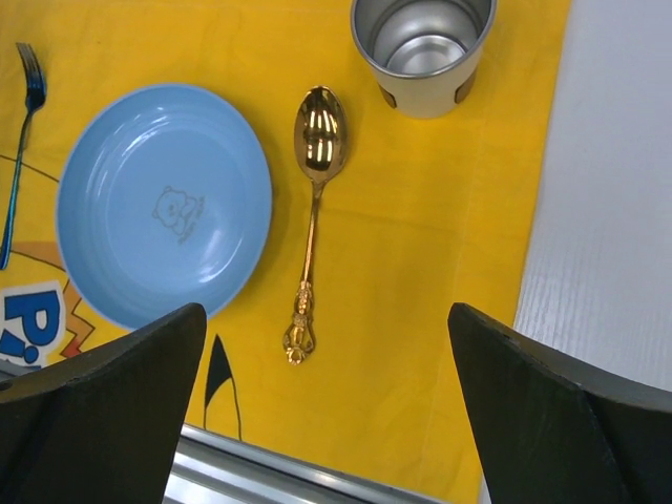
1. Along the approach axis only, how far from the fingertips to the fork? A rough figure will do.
30 centimeters.
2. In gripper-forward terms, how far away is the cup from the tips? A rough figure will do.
23 centimeters.
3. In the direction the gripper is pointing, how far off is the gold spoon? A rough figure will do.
18 centimeters.
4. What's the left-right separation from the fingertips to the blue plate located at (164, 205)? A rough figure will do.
14 centimeters to the left.
